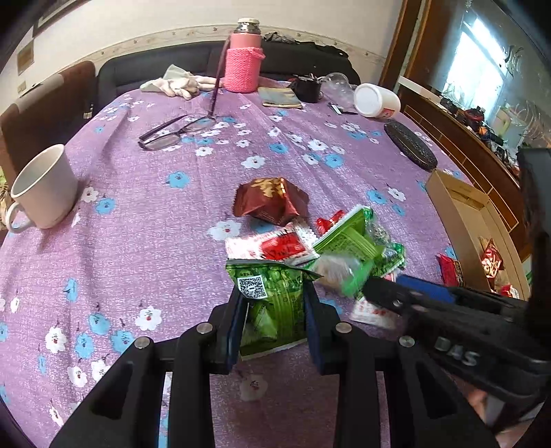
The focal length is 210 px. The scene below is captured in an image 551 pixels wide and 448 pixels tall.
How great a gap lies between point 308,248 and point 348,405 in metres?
0.13

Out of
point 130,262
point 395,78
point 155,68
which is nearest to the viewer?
point 130,262

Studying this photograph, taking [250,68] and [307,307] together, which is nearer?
[307,307]

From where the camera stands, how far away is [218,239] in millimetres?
168

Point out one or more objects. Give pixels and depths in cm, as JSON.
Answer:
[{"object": "green snack packet", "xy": [272, 303], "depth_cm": 9.5}, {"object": "purple floral tablecloth", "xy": [138, 241], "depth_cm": 15.3}]

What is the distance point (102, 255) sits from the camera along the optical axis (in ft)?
0.45

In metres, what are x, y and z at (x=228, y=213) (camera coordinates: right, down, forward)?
(-0.041, -0.017, 0.186)

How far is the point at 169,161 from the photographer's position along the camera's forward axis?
21.8cm

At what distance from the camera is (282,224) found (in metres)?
0.18

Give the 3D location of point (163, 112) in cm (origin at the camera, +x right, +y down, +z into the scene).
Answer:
(-20.7, -22.1, 30.9)

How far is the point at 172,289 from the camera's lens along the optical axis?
13.6cm

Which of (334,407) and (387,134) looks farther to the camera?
(387,134)

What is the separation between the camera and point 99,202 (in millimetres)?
163

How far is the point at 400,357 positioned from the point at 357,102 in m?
0.52

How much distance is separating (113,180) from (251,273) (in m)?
0.21

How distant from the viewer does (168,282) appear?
139 millimetres

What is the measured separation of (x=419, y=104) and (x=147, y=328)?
148.7cm

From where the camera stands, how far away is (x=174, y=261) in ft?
0.49
